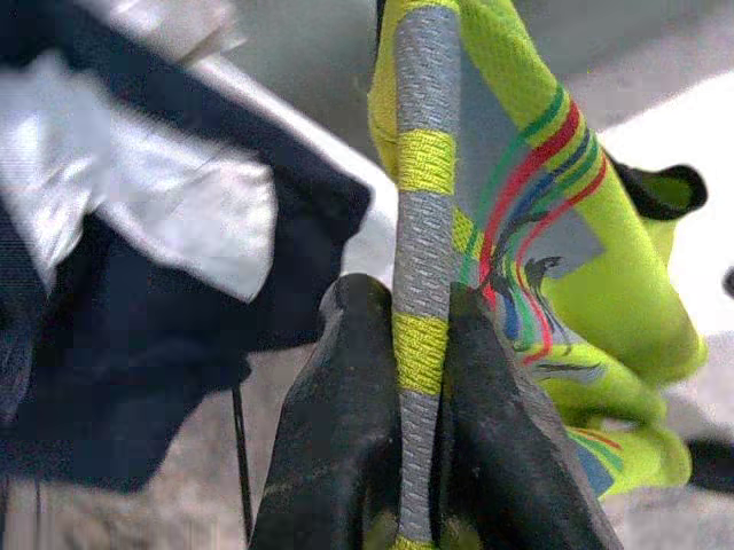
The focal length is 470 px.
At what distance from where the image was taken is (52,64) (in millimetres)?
252

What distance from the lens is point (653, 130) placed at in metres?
0.734

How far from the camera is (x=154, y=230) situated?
31.7 centimetres

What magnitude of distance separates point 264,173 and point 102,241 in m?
0.122

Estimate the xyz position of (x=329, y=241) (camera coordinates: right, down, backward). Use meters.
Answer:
(-0.034, -0.027, -0.397)

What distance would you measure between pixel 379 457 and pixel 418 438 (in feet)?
0.043

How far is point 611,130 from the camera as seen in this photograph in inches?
29.92

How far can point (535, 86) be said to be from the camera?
0.288 feet

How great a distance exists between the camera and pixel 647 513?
1.904 ft

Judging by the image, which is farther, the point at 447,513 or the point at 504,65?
the point at 504,65

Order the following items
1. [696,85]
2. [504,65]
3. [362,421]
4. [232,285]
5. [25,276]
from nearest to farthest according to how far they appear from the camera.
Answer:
1. [362,421]
2. [504,65]
3. [25,276]
4. [232,285]
5. [696,85]

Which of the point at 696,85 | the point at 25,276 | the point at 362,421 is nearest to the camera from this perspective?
the point at 362,421

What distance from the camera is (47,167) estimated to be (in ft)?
0.919

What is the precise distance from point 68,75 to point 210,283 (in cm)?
16.3

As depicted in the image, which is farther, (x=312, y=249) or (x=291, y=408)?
(x=312, y=249)

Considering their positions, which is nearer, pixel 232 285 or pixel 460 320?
pixel 460 320

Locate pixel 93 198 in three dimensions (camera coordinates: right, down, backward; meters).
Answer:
(-0.184, -0.049, -0.309)

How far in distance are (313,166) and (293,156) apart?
0.062 feet

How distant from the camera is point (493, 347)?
0.067m

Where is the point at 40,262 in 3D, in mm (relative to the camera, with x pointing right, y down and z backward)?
(-194, -6, -273)

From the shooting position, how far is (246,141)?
317 millimetres

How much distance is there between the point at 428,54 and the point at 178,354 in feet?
1.308

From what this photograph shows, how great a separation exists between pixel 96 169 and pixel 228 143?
84 millimetres
